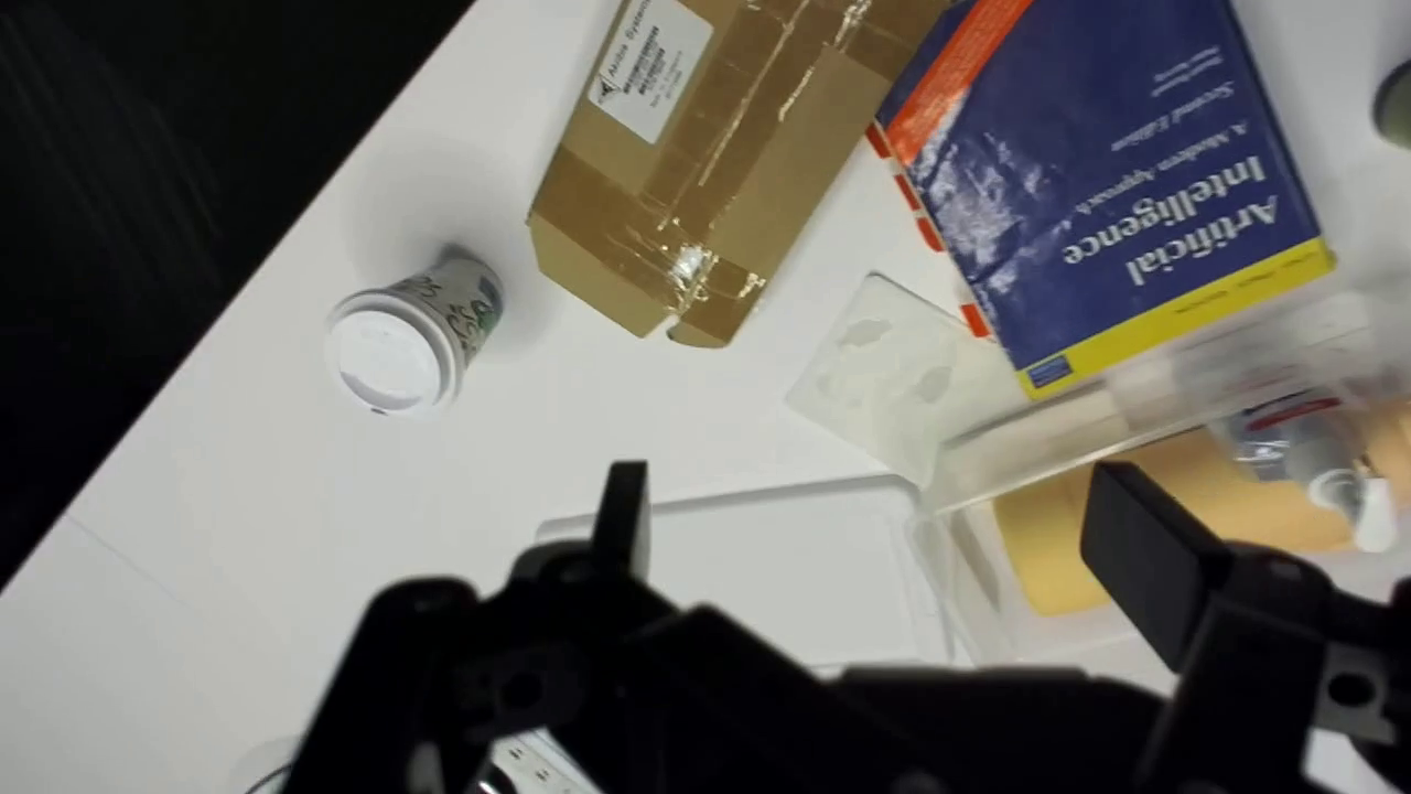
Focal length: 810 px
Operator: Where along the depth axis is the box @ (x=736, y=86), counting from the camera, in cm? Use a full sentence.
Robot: The z-distance from the camera to the box @ (x=736, y=86) is 46.4 cm.
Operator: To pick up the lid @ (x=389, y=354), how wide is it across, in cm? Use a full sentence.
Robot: The physical width of the lid @ (x=389, y=354) comes out to 8.5 cm.
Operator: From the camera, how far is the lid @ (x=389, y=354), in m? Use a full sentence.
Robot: Measured from the camera, the lid @ (x=389, y=354) is 0.510 m away.
